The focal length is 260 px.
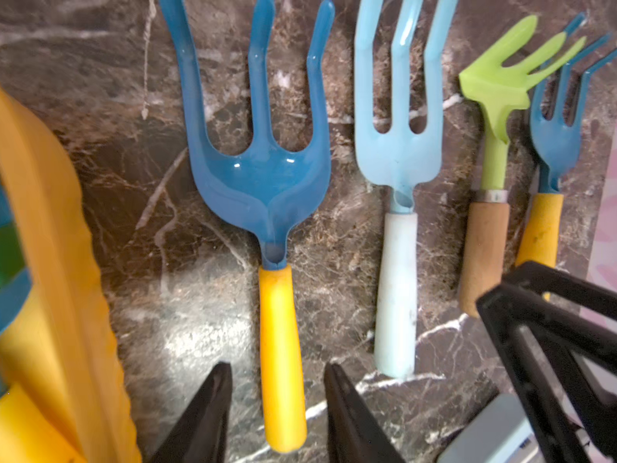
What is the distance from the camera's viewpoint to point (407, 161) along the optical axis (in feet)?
0.53

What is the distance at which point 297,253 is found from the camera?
0.497 feet

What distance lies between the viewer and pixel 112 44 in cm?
9.6

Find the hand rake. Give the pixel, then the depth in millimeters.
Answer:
[271, 188], 128 millimeters

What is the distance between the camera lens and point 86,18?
0.09m

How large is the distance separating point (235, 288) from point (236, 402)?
68mm

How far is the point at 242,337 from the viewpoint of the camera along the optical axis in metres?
0.14

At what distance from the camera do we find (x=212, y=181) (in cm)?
11.5

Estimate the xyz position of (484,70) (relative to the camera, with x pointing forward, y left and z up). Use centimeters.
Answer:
(17.7, -10.8, 9.4)

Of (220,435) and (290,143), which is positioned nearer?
(220,435)

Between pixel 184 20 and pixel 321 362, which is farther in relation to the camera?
pixel 321 362

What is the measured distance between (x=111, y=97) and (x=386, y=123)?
14.3cm

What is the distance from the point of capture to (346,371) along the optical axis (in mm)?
186

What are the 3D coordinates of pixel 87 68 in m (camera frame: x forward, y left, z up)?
(0.093, 0.089, 0.062)

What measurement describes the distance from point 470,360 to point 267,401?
20.1cm

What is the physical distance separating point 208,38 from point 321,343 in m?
0.17

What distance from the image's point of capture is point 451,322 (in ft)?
0.75

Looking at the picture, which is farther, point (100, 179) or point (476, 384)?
point (476, 384)
